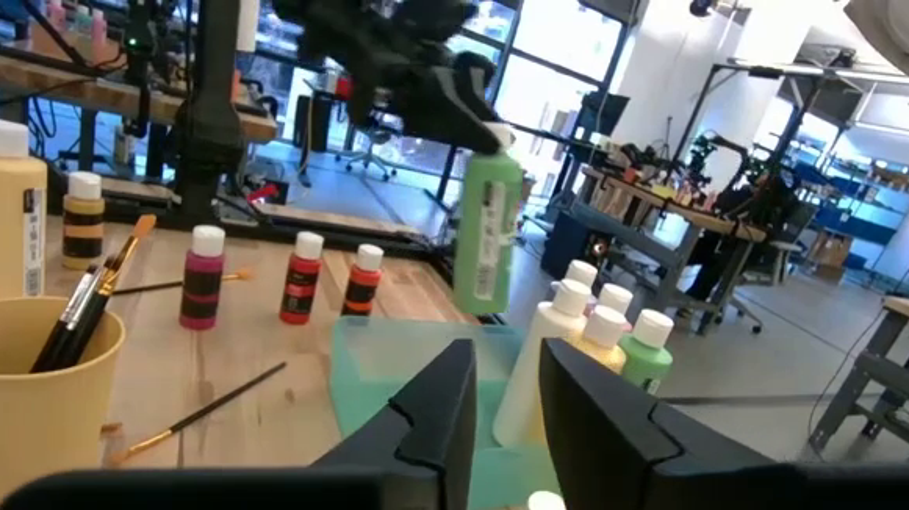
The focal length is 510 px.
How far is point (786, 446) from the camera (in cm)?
242.5
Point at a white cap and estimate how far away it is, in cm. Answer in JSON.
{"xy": [0, 133], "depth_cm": 37.5}
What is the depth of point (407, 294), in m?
0.72
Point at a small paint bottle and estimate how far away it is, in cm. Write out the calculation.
Pixel: (207, 260)
Edges: (197, 329), (208, 225)
Size in the image = √((208 - 197)² + (329 - 225)²) = 105 px
Actual size ≈ 10.4 cm
Distance from the camera = focal length · actual size / size in the image = 510 · 10.4 / 105 = 50.5 cm
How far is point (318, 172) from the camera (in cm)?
441.7
